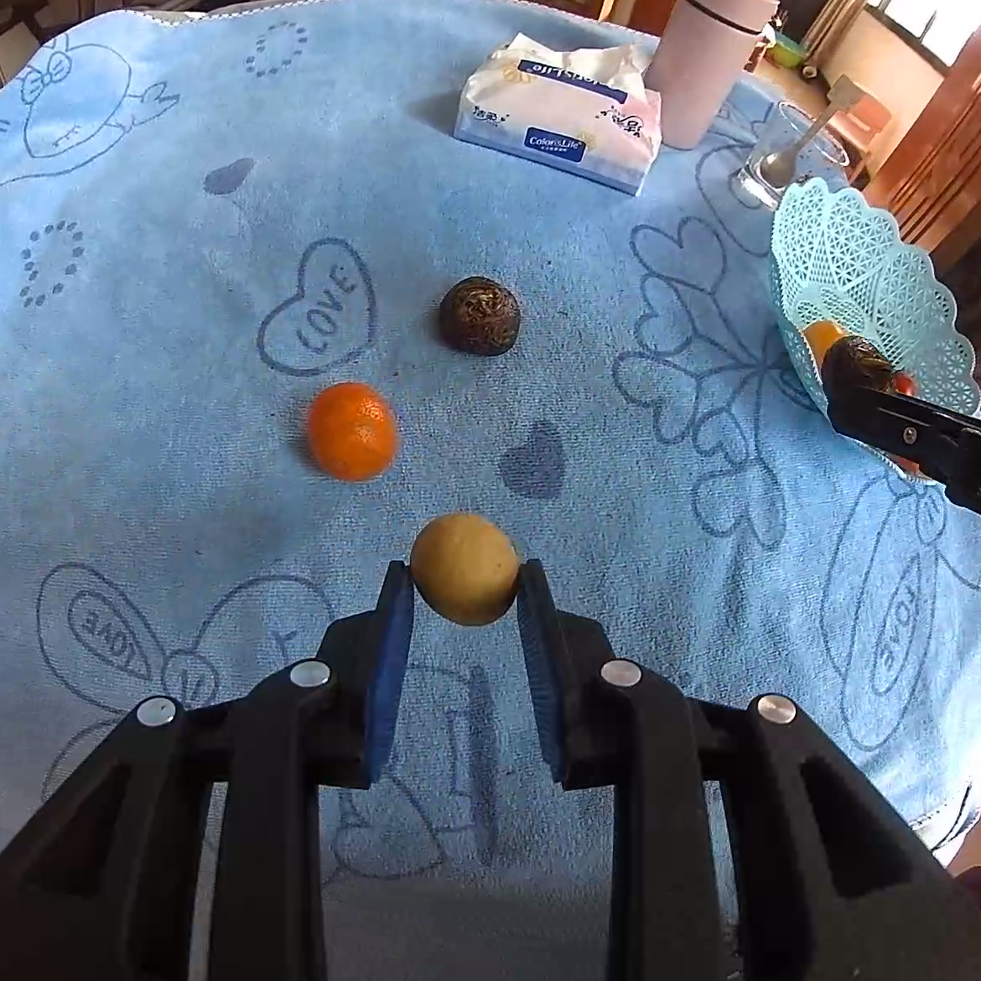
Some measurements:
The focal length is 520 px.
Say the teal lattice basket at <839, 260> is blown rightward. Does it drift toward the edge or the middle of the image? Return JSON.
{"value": "the edge"}

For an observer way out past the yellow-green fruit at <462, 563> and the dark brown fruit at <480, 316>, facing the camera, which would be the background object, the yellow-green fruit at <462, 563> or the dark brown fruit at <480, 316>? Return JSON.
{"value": "the yellow-green fruit"}

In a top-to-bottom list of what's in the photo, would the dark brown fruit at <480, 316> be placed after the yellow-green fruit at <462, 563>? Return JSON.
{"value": "no"}

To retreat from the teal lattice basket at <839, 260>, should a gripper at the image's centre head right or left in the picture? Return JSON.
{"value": "left"}

